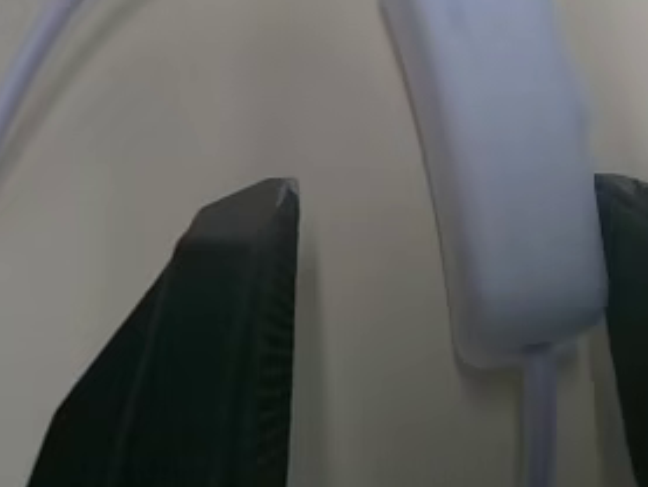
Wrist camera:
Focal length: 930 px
The distance separating the small white plastic inline switch seen at <483, 132> and the point at <178, 127> is roughly 5.7 centimetres.
The distance separating the point at <443, 40> and the point at <354, 483> is roughly 4.9 centimetres.
The distance separating the point at <405, 181> and the point at <270, 300> is roughly 3.6 centimetres.
The distance separating the point at <136, 359> and the point at <415, 420> is roughly 4.0 centimetres.
The small white plastic inline switch seen at <483, 132> lies at roughly 8.9 centimetres from the camera.
Seen from the camera, the point at <415, 420> lies further off than the point at <136, 359> by about 2.9 centimetres.
Between the point at <178, 127> and the point at <443, 40>, the one more in the foreground is the point at <443, 40>.
Relative to the camera, the point at <405, 181> sits at a depth of 11.5 centimetres.
